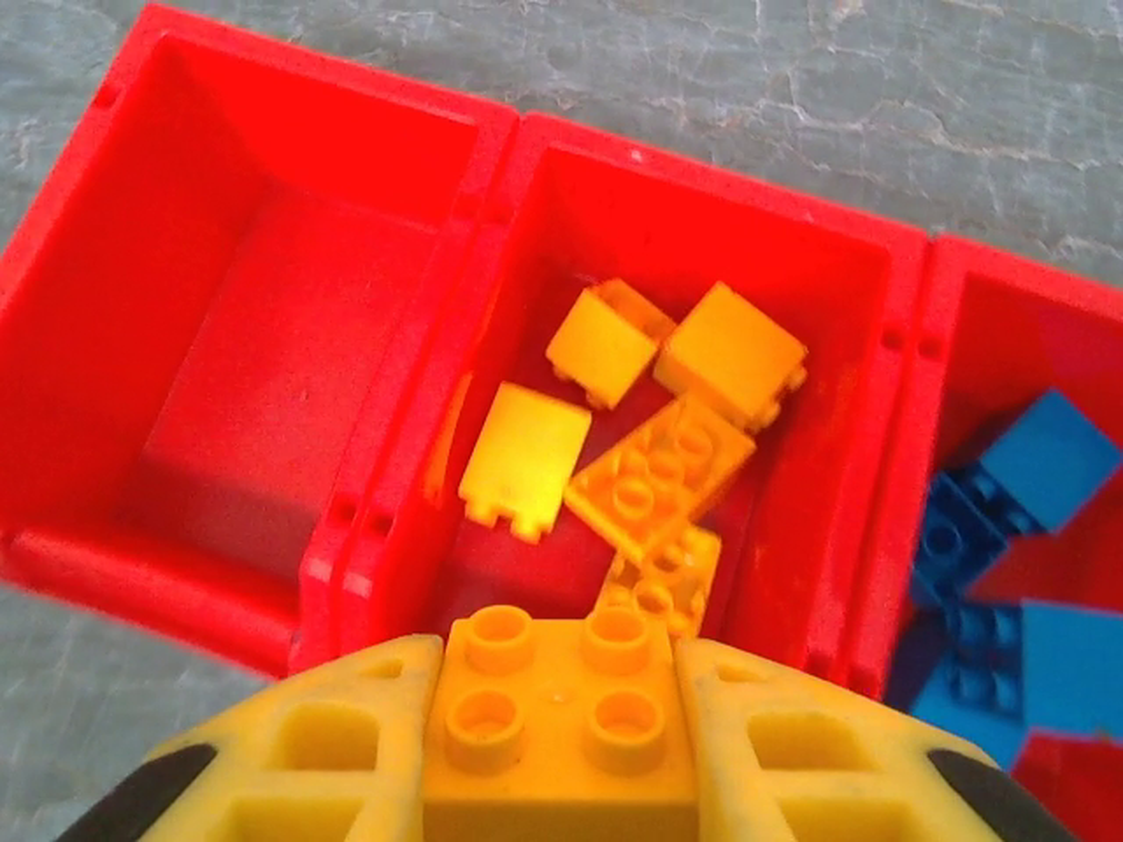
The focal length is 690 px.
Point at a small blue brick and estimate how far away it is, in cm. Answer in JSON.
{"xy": [1050, 460], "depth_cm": 21.9}
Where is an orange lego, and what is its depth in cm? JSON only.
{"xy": [727, 355], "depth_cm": 22.6}
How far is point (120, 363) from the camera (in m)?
0.23
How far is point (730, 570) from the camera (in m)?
0.24
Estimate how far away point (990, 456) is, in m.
0.22
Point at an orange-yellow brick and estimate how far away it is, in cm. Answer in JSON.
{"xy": [555, 735], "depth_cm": 7.0}
